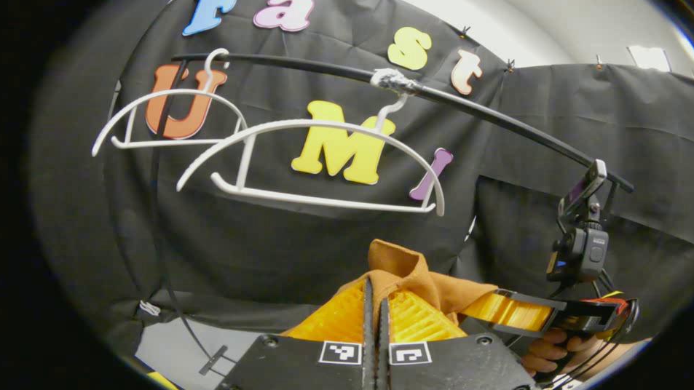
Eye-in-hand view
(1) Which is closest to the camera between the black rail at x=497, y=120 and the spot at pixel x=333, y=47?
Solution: black rail at x=497, y=120
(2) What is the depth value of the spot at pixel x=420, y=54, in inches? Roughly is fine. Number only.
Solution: 28
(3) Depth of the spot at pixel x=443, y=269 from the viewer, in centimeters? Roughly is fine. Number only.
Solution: 110
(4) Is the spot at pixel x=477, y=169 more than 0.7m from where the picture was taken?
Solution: yes
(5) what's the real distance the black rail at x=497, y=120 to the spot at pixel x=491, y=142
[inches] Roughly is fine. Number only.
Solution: 36
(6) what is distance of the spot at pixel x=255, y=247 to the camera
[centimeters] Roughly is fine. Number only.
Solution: 83
